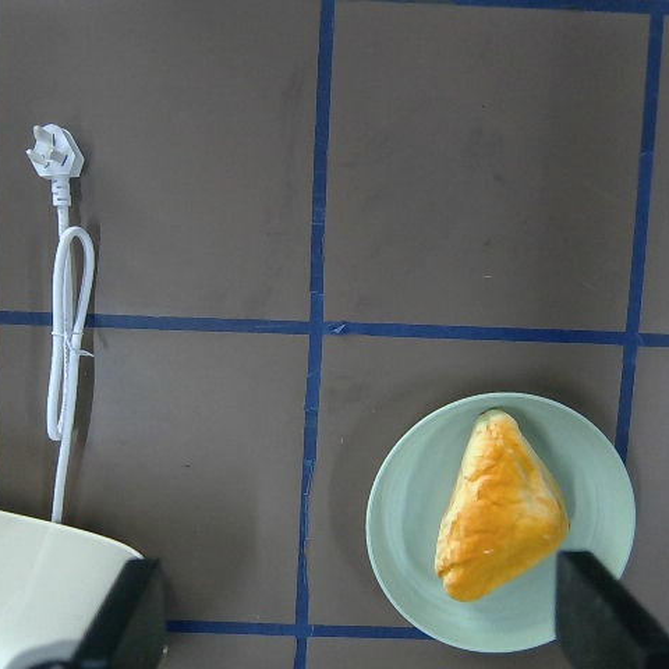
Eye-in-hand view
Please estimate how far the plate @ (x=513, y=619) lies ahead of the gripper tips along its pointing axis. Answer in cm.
32.0

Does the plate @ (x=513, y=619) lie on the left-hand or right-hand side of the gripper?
right

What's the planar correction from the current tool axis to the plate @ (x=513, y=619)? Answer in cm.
14.6 right, 19.2 down

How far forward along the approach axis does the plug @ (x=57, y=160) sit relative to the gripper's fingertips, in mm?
310

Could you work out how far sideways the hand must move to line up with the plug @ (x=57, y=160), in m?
0.189 left

